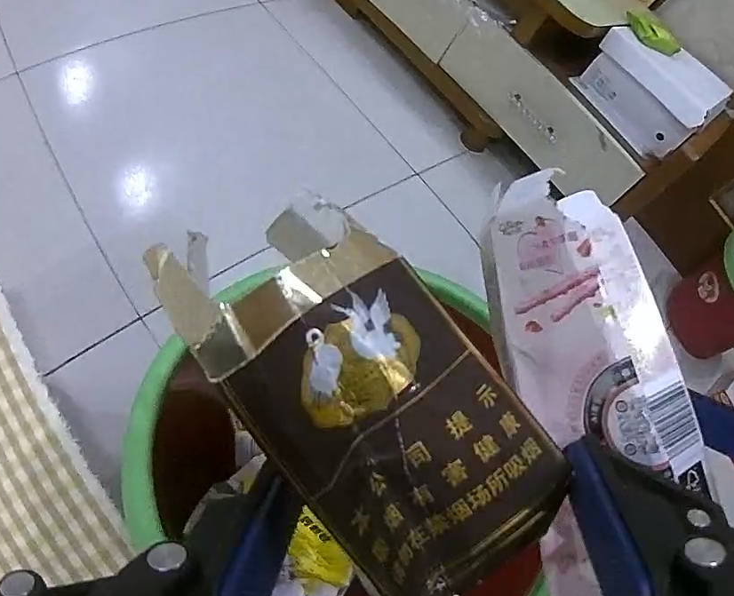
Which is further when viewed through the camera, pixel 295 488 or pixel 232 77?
pixel 232 77

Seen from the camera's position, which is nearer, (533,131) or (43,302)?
(43,302)

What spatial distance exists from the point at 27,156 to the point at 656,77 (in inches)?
43.98

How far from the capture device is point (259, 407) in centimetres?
9.6

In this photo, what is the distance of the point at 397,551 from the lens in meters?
0.095

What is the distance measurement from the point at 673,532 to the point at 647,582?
0.014 meters

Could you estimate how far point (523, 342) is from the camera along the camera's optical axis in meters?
0.162

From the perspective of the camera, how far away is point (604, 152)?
0.935 meters

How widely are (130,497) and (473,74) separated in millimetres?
1063

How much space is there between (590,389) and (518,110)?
3.266ft

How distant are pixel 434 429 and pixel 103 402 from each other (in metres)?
0.681

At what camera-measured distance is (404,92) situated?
1.162 meters

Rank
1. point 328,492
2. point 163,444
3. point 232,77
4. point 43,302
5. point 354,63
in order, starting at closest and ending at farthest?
point 328,492 < point 163,444 < point 43,302 < point 232,77 < point 354,63

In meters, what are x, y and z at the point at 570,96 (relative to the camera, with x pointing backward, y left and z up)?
(-0.929, -0.373, 0.384)

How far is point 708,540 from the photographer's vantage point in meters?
0.066

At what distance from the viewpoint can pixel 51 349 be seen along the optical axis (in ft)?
2.184

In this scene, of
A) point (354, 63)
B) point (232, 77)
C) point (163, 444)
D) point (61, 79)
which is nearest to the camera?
point (163, 444)

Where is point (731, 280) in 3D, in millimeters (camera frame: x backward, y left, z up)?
(-934, -735, 40)

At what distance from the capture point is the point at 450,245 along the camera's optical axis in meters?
1.001

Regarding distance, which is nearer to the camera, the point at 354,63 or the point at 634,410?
the point at 634,410

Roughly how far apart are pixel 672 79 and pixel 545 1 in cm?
27.5

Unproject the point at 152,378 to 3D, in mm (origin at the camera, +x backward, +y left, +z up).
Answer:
(-239, 100, -37)

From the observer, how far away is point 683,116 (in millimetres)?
834
